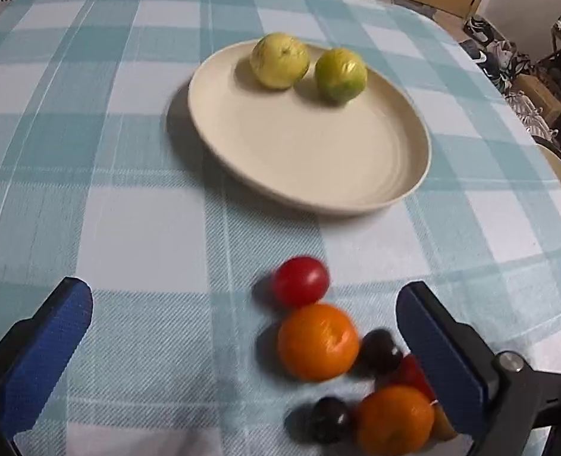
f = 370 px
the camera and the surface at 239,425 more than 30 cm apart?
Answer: no
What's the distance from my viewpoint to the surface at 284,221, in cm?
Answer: 24.2 cm from the camera.
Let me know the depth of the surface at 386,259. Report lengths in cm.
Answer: I'd say 24.3 cm.
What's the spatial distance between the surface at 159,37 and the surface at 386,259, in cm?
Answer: I'd say 30.5 cm.
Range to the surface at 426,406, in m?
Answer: The depth is 0.155 m.
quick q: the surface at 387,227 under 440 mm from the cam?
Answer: yes
